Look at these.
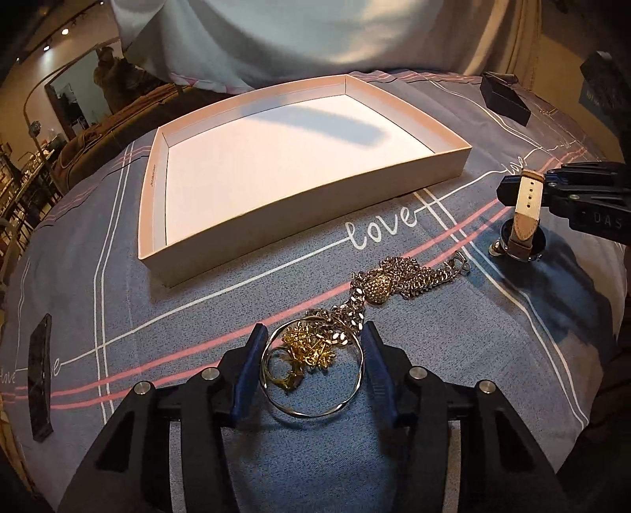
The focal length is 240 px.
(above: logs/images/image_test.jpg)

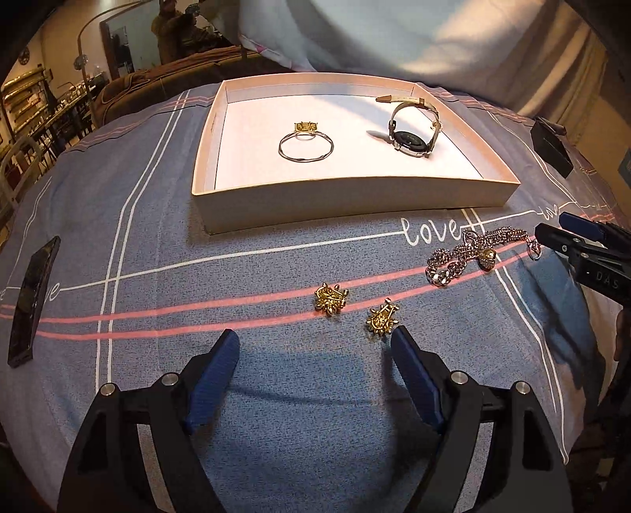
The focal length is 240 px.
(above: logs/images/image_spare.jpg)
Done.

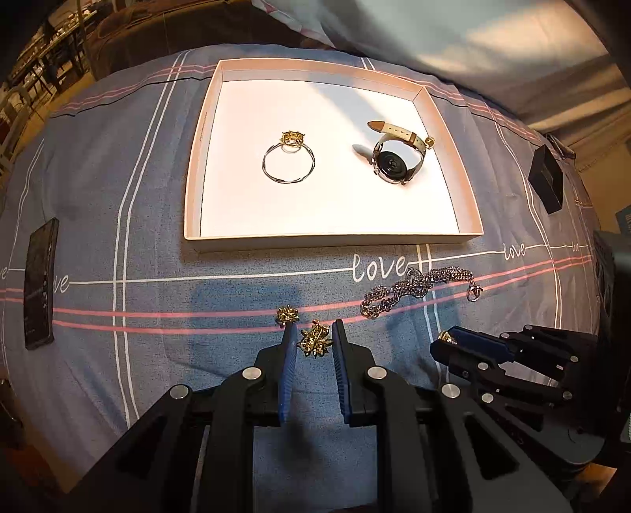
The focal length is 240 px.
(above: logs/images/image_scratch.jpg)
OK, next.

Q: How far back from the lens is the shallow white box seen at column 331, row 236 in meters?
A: 0.185
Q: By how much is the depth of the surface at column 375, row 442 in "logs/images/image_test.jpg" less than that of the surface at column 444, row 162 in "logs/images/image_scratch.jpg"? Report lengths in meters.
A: 0.171
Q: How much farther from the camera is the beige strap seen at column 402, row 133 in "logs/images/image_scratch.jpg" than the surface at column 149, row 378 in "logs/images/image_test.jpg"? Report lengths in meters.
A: 0.076
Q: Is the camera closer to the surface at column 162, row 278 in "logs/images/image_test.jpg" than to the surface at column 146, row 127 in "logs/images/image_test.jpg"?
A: Yes
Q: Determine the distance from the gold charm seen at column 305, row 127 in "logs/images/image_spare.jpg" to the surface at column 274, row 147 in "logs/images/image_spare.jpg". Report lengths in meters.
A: 0.040
